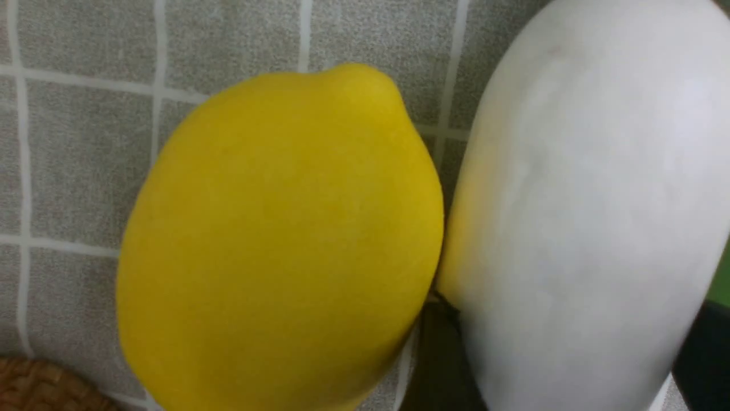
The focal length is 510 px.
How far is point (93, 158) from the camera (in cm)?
14.3
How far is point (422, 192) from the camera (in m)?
0.10
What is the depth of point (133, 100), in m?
0.14
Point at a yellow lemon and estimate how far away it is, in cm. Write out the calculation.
Pixel: (282, 244)
Endpoints: (124, 237), (441, 237)
Size in pixels = 441 − 124 = 317 px
Actual size ≈ 6.3 cm
Distance from the camera = focal length × actual size ÷ size in pixels = 510 × 6.3 ÷ 317 = 10.1 cm
